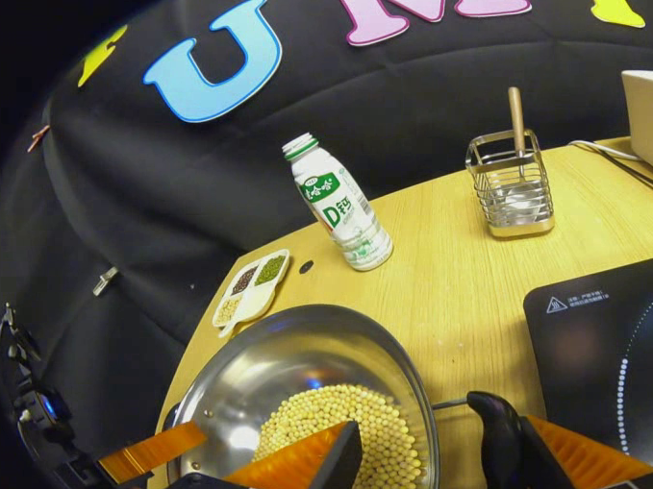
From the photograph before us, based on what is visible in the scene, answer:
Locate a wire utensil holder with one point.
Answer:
(511,192)

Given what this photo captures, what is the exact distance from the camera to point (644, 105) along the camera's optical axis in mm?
188

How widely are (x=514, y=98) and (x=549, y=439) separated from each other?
386 millimetres

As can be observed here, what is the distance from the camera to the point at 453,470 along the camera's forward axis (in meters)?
0.14

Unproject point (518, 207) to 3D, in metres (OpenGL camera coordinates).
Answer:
(0.187, 0.050, -0.264)

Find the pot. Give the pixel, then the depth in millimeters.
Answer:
(288, 361), 265 millimeters

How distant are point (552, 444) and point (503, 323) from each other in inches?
6.18

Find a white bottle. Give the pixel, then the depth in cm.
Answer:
(336,204), 34.8 cm

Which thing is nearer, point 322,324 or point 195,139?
point 322,324

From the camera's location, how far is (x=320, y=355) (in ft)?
0.81

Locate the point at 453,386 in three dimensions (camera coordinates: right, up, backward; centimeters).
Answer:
(9.0, -12.2, -19.4)

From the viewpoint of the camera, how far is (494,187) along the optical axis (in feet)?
0.88

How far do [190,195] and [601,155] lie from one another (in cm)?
86.7

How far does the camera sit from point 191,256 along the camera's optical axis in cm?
81.6

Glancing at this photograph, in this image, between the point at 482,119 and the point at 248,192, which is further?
the point at 248,192

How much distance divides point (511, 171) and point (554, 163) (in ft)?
0.71

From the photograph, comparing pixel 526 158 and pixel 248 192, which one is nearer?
pixel 526 158

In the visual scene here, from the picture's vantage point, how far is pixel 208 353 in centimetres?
47.7

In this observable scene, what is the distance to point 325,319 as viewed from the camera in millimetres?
236

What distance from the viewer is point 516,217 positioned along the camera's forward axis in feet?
0.88
